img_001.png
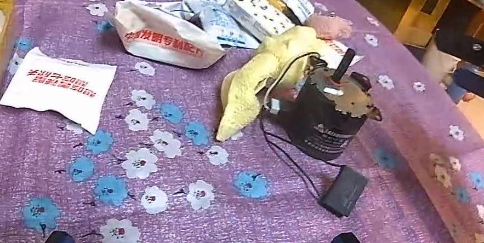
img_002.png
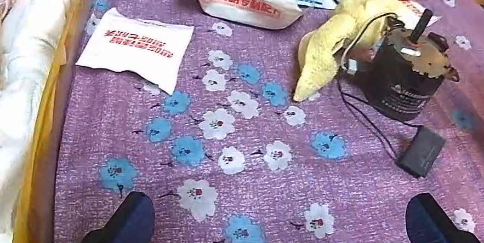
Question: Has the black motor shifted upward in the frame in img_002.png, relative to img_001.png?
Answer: yes

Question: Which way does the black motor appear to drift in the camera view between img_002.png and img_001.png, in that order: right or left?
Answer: left

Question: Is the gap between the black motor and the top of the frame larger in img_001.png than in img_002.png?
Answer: yes

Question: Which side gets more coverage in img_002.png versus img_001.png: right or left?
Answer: left

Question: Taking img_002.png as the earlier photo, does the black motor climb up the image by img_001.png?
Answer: no

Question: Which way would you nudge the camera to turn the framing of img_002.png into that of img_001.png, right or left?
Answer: right

